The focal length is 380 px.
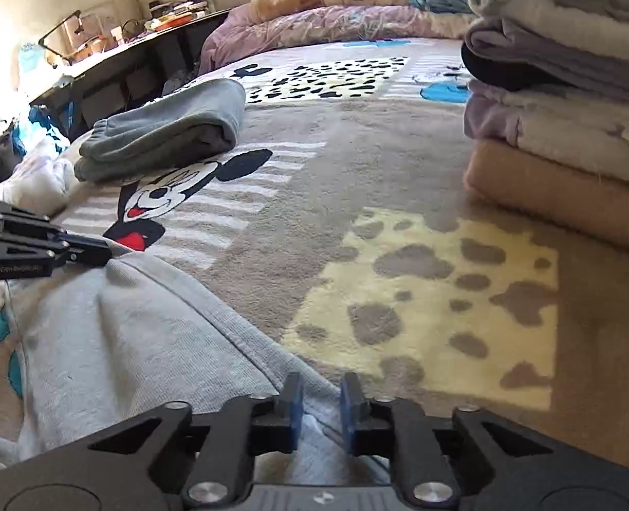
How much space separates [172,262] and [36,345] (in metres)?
0.121

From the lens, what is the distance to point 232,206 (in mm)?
321

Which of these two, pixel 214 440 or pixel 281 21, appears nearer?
pixel 214 440

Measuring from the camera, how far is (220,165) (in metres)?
0.397

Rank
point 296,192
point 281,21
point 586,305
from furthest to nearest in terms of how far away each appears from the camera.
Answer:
point 281,21, point 296,192, point 586,305

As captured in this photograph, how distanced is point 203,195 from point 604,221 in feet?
1.087

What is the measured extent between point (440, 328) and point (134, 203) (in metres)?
0.343

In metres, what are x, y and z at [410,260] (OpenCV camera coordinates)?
(0.059, 0.002, 0.230)

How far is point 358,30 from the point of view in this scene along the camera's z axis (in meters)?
0.966

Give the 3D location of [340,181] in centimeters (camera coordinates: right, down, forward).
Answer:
(2.2, -6.2, 31.6)

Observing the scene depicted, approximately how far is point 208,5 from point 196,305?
199.5 centimetres

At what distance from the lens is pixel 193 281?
236 mm

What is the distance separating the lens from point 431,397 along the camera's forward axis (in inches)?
6.20

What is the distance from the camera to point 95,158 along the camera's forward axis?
45.6 cm

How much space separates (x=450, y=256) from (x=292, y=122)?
0.314 metres

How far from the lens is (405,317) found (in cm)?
19.7

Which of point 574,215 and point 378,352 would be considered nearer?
point 378,352

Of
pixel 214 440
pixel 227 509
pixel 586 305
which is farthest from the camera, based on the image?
pixel 586 305

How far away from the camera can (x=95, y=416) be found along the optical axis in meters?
0.152

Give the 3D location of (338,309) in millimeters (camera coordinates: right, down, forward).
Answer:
(13, 30, 211)

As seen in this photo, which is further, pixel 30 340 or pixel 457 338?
pixel 30 340

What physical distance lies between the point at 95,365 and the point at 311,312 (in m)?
0.127

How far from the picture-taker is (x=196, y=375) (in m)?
0.159
